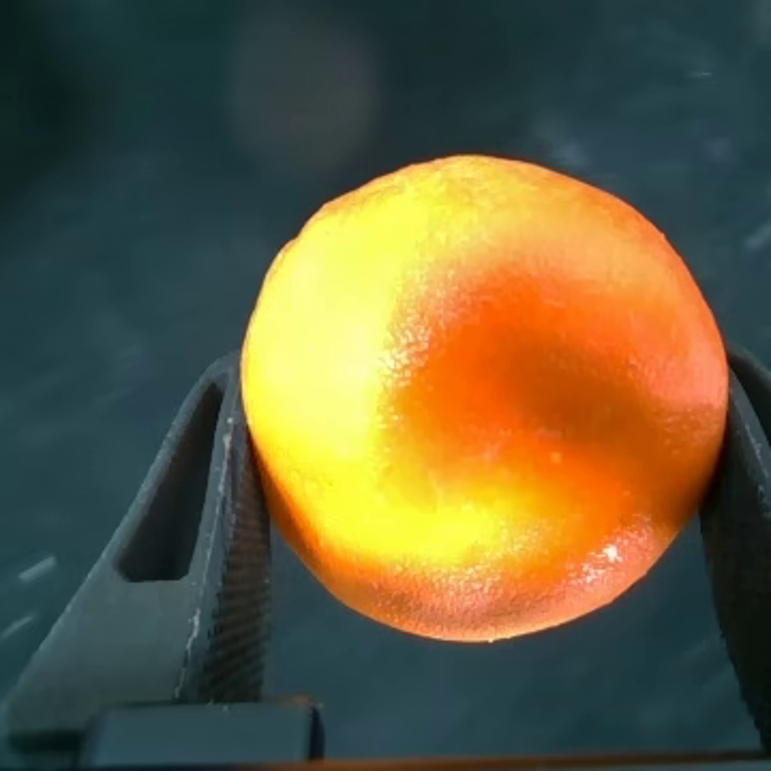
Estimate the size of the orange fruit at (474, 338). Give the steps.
Real size ≈ 6.6 cm
Edges: (434, 160), (541, 628)
Apparent size = √((541 - 434)² + (628 - 160)²) = 480 px
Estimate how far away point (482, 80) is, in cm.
19.9
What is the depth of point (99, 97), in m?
0.171
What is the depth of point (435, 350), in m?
0.082
